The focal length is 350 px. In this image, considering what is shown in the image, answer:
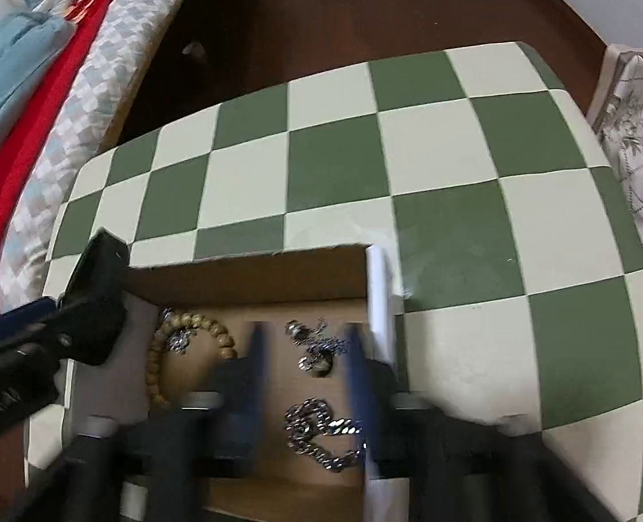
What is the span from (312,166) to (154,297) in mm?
142

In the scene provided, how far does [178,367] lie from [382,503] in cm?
16.5

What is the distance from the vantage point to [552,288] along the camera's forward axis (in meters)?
0.169

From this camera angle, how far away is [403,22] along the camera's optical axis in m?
0.900

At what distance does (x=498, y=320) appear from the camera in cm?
17.4

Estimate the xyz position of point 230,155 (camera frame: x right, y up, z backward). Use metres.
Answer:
(-0.074, 0.086, -0.276)

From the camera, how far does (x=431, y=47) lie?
0.828 m

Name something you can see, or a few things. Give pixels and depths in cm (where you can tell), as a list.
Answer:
- bead bracelet [170,358]
- box [380,301]: 12.9 cm
- silver chain [319,433]

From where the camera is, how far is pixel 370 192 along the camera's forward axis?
0.740 ft

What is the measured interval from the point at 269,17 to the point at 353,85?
1.190 metres

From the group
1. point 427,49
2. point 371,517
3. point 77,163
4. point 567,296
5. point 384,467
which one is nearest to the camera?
point 384,467

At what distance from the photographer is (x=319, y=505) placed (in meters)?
0.136

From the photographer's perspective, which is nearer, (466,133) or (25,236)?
(466,133)

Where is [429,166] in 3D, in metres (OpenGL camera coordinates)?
(0.072, 0.062, -0.220)

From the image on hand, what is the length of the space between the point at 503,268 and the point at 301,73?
0.935 m

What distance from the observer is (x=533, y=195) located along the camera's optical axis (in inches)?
7.52

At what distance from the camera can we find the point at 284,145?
0.860ft

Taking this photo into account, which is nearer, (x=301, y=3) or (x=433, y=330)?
(x=433, y=330)
